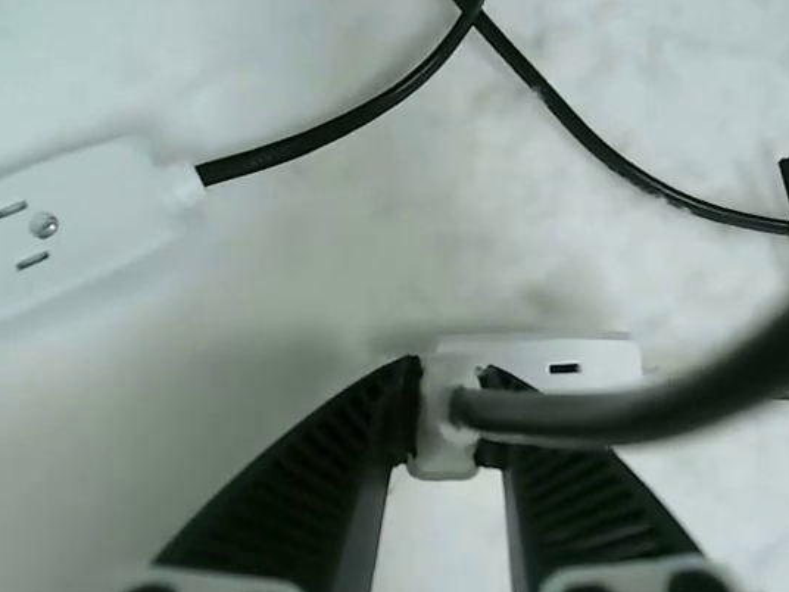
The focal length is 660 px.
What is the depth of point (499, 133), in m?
0.165
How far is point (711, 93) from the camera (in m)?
0.174
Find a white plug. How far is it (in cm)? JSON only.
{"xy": [89, 211], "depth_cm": 14.3}
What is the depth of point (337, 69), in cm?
16.1
